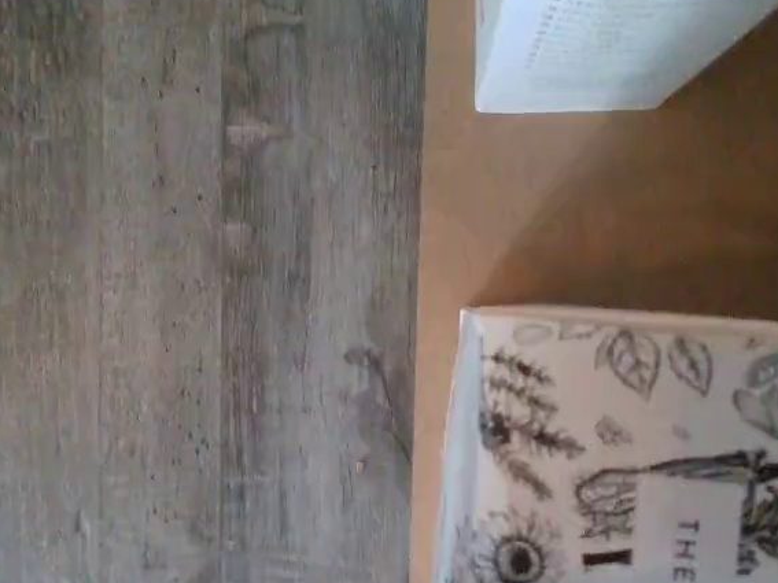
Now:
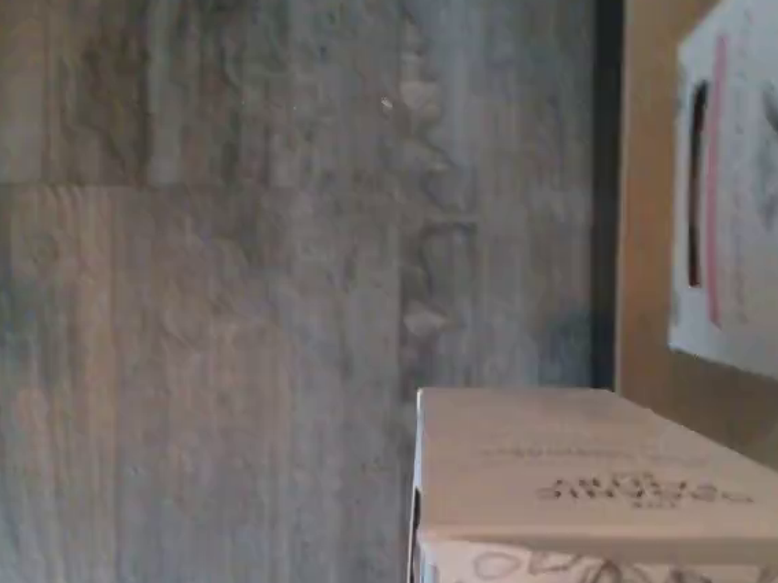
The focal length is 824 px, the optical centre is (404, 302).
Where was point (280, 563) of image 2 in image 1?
[91, 395]
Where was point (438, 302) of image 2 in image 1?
[264, 110]
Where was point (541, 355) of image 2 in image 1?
[375, 169]
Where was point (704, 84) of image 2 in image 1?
out of view
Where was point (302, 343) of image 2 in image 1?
[115, 154]
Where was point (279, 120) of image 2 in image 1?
out of view
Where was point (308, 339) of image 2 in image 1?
[121, 150]
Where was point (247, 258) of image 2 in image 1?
[54, 60]
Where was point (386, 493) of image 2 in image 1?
[207, 318]
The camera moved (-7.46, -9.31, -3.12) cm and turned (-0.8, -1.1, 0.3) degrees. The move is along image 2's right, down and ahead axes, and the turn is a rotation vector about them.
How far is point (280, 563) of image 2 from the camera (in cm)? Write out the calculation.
Match in image 1: (91, 395)
Lens distortion: small
Corrected for the turn = (91, 395) rotated by (0.8, 1.1, -0.3) degrees = (110, 384)
Shift in y = 384 - 563 = -179 px
Pixels from centre = 384 - 302 = 82 px
Depth = (focal length * move down - pixels from centre * move ahead) / shift = (824 * (-9.31) - 82 * (-3.12)) / (-179) = (-7671.44 - (-255.84)) / (-179) = -7415.6 / (-179) = 41.4 cm
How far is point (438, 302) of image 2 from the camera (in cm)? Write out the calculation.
Match in image 1: (264, 110)
Lens distortion: small
Corrected for the turn = (264, 110) rotated by (0.8, 1.1, -0.3) degrees = (279, 99)
Shift in y = 99 - 302 = -203 px
Pixels from centre = 99 - 302 = -203 px
Depth = (focal length * move down - pixels from centre * move ahead) / shift = (824 * (-9.31) - (-203) * (-3.12)) / (-203) = (-7671.44 - 633.36) / (-203) = -8304.8 / (-203) = 40.9 cm
